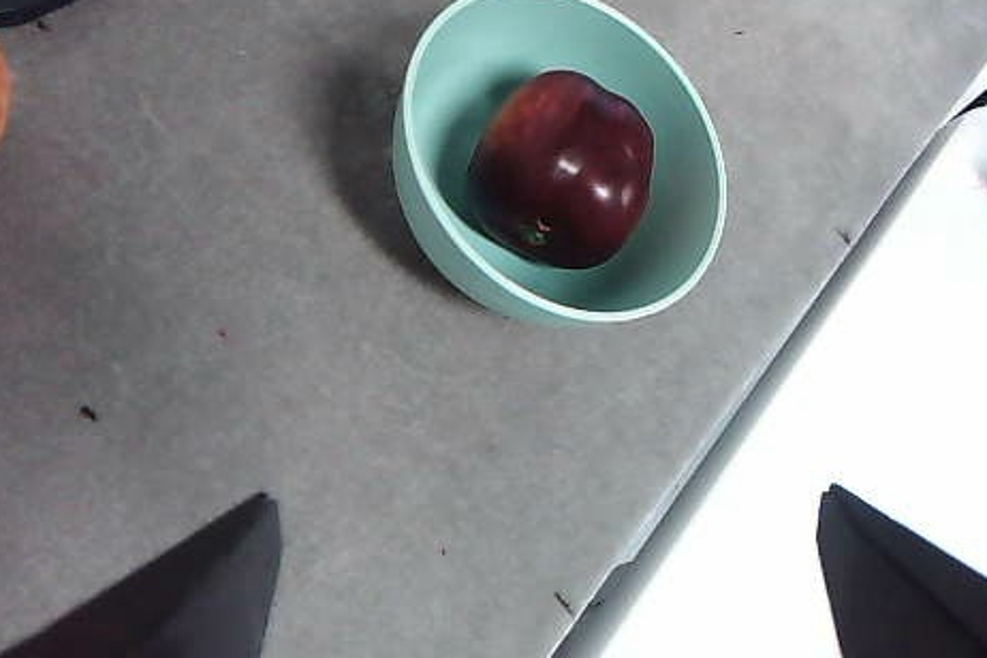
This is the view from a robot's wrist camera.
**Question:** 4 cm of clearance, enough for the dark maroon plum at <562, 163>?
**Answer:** No

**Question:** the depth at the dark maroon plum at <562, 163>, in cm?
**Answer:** The depth of the dark maroon plum at <562, 163> is 31.5 cm.

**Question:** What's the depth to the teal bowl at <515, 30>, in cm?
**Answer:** The range from the camera to the teal bowl at <515, 30> is 34.7 cm.

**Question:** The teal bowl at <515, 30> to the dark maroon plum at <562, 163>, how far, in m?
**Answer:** Between the teal bowl at <515, 30> and the dark maroon plum at <562, 163>, the distance is 0.062 m.

